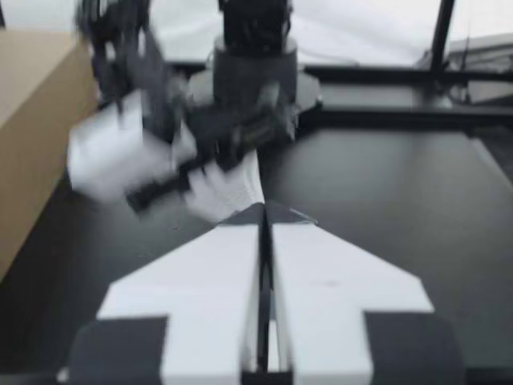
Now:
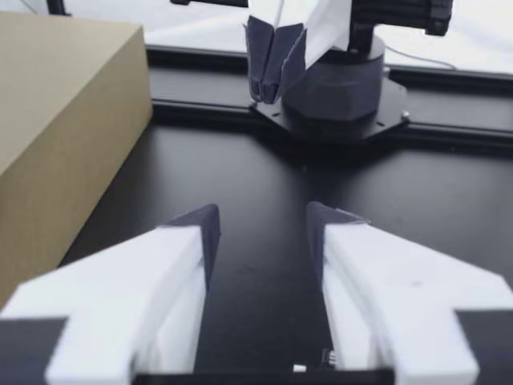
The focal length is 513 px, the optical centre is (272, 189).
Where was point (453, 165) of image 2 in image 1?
[361, 136]
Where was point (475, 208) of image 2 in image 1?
[380, 165]
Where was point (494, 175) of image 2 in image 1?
[395, 141]
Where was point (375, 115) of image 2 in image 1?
[294, 101]
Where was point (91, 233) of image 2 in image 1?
[55, 209]
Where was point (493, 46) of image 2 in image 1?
[389, 44]
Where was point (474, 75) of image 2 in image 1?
[374, 67]
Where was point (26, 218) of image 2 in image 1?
[3, 186]
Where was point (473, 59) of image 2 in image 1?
[373, 56]
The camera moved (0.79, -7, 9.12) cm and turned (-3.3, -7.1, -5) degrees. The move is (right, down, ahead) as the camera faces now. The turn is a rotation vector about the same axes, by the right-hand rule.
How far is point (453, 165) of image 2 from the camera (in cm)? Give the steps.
In image 1: (361, 136)
Lens distortion: small
Without the rotation = (361, 136) rotated by (3.3, 7.1, 5) degrees = (435, 115)
Parallax in y = 115 - 165 = -50 px
Pixels from centre = 115 - 189 = -74 px
Depth = (focal length · move down - pixels from centre · move ahead) / parallax = (513 · (-7) - (-74) · 9.12) / (-50) = (-3591 - (-674.88)) / (-50) = -2916.12 / (-50) = 58.3 cm
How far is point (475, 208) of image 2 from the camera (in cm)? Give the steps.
In image 1: (380, 165)
Lens distortion: small
Without the rotation = (380, 165) rotated by (3.3, 7.1, 5) degrees = (452, 147)
Parallax in y = 147 - 208 = -61 px
Pixels from centre = 147 - 189 = -42 px
Depth = (focal length · move down - pixels from centre · move ahead) / parallax = (513 · (-7) - (-42) · 9.12) / (-61) = (-3591 - (-383.04)) / (-61) = -3207.96 / (-61) = 52.6 cm
